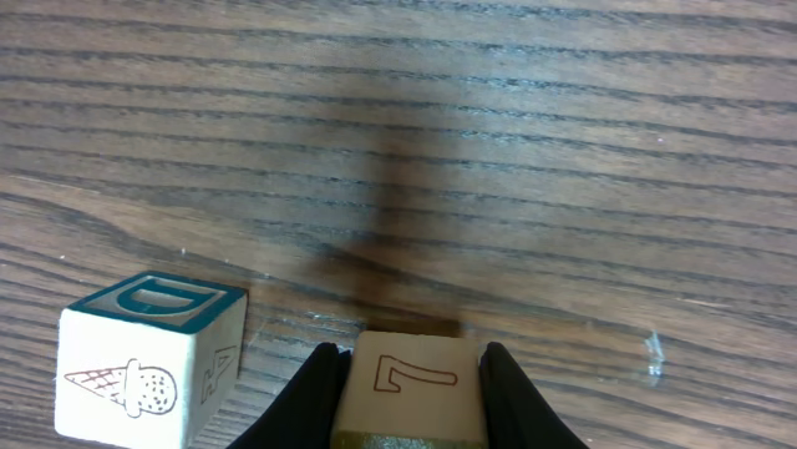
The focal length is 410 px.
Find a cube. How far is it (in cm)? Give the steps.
Position in the image: (411, 405)
Opposite edges: (344, 390), (480, 390)
Size in pixels = 480 - 344 = 136 px
True size ≈ 2.7 cm
Distance from the camera = focal length · true size / size in pixels = 410 · 2.7 / 136 = 8.1 cm
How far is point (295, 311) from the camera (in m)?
0.115
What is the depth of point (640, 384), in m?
0.118
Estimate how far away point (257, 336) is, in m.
0.117
